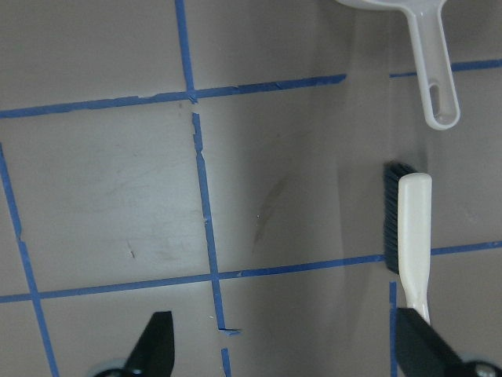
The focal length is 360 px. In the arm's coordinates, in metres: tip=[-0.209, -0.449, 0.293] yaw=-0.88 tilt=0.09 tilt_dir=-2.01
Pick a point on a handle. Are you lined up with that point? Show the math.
Handle: at (441, 110)
Where the gripper would land: (254, 187)
Error right in the image ≈ 0.187 m
Error up in the image ≈ 0.090 m
Image right, in the arm's axes = (cos(yaw), sin(yaw)) = (cos(-0.88), sin(-0.88)) = (0.637, -0.771)
Image up, in the arm's axes = (-sin(yaw), cos(yaw)) = (0.771, 0.637)
Move = error right * image right + error up * image up = 0.187 * (0.637, -0.771) + 0.090 * (0.771, 0.637) = (0.189, -0.087) m
Target = tip + move = (-0.209, -0.449) + (0.189, -0.087) = (-0.020, -0.536) m
Length of the move = sqrt(0.189^2 + (-0.087)^2) = 0.208 m
Lined up (within 0.02 m)? 0.208 >= 0.02, so no
